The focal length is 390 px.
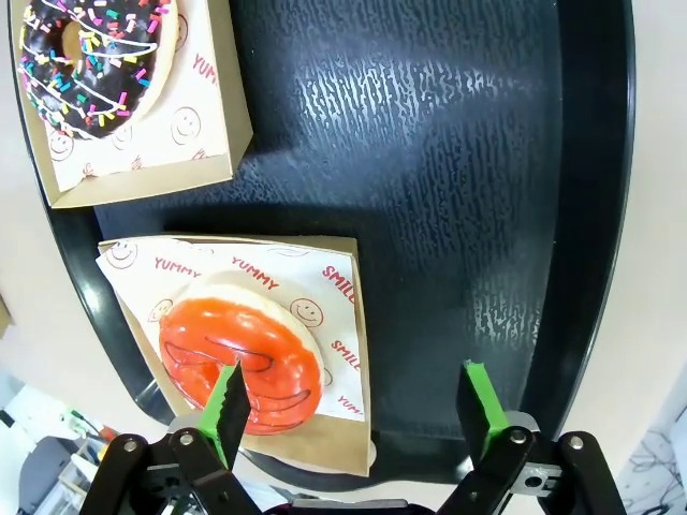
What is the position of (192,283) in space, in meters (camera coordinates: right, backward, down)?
(-0.069, -0.162, 0.007)

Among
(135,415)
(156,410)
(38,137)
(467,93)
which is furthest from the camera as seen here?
(135,415)

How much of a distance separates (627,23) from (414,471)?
0.243 m

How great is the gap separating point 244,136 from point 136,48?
0.183ft

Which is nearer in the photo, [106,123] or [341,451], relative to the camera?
[106,123]

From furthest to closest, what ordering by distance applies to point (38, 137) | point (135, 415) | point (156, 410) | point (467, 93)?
point (135, 415) → point (156, 410) → point (38, 137) → point (467, 93)

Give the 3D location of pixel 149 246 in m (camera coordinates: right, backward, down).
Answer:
(-0.088, -0.157, -0.009)

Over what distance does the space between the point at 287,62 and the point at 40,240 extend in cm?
25.2

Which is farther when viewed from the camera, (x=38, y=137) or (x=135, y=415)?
(x=135, y=415)

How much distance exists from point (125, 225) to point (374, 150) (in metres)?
0.152

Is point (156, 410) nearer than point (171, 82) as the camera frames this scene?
No

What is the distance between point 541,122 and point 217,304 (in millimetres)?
146

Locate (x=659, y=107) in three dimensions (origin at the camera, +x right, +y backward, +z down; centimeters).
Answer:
(12.2, -10.8, -6.2)

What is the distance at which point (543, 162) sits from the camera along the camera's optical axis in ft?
0.427

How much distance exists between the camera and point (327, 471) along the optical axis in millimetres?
225

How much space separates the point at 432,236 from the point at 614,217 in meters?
0.073

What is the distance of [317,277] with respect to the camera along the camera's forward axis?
0.149 m

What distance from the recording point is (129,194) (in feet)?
0.478

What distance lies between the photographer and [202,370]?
175mm

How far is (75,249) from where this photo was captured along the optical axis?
20.1cm

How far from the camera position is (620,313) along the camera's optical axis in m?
0.155

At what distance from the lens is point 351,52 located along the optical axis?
128mm

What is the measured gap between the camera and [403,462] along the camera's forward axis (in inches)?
8.50
